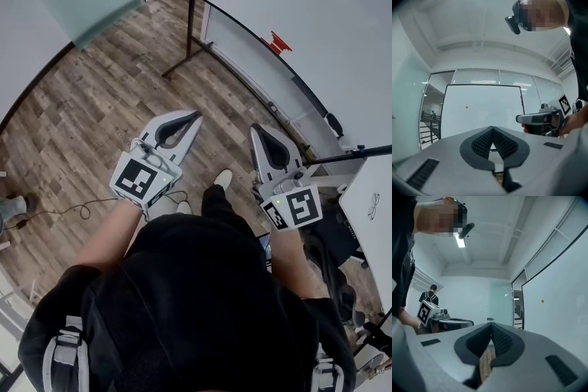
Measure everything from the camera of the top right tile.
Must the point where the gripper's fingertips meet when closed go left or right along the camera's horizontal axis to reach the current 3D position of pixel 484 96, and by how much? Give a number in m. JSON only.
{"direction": "left", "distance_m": 0.095}

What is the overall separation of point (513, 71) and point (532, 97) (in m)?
0.836

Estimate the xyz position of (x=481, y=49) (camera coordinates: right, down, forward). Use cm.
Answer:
(-29.7, -158.5, 157.3)

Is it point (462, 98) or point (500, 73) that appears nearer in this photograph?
point (462, 98)

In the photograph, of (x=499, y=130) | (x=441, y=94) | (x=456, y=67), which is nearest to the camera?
(x=499, y=130)

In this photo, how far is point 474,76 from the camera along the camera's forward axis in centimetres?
129.6

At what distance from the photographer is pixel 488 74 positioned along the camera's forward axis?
52.56 inches

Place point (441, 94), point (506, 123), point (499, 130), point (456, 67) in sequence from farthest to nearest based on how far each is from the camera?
point (441, 94) > point (456, 67) > point (506, 123) > point (499, 130)

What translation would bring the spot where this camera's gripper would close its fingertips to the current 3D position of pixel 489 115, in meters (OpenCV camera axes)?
(-0.021, 0.168, 0.620)

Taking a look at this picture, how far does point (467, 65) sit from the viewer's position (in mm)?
1364

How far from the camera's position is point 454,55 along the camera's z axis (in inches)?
57.62

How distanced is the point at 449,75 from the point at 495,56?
1.491 metres

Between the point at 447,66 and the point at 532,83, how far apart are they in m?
2.425

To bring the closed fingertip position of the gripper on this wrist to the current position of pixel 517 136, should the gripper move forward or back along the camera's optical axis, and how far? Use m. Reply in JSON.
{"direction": "back", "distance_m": 0.044}

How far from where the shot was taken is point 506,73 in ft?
4.594

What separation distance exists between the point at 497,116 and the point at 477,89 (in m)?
0.474

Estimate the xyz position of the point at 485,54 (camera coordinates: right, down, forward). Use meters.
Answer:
(-0.158, -1.352, 1.545)

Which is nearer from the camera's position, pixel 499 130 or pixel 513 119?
pixel 499 130

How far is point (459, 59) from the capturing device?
4.676 feet

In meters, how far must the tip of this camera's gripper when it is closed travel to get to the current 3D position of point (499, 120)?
0.662

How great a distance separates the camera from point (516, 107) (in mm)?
774

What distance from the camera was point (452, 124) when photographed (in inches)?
26.05

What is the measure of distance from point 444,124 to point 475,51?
6.905 feet

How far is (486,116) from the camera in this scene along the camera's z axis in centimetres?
72.4

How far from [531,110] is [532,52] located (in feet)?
7.368

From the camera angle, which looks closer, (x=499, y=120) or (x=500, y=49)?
(x=499, y=120)

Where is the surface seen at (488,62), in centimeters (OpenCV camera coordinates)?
(-5.3, -96.3, 144.2)
